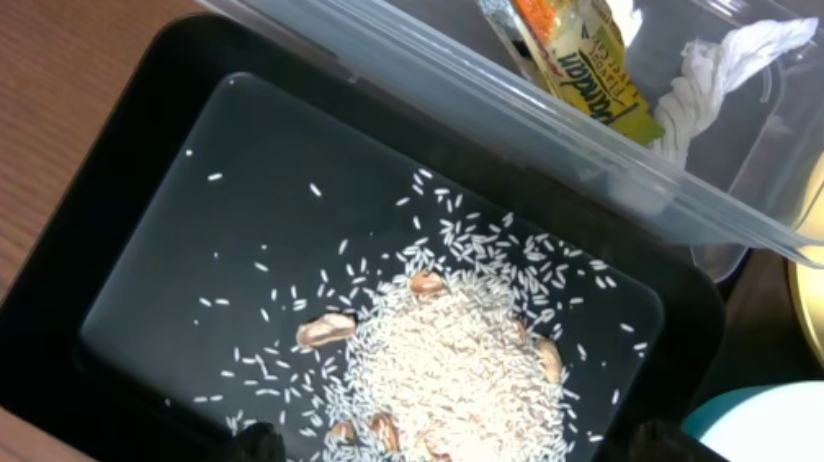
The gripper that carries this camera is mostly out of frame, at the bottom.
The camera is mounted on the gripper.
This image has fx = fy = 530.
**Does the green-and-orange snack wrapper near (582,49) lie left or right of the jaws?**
right

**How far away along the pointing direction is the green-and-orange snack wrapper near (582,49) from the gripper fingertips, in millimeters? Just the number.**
186

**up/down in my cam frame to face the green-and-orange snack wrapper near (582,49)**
up

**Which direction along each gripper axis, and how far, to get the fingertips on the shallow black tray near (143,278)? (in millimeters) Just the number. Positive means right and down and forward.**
[-152, 48, 157]

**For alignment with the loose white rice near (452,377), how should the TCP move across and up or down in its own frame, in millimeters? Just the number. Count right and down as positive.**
[-1, 84]

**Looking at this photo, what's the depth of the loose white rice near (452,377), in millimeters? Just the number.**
246

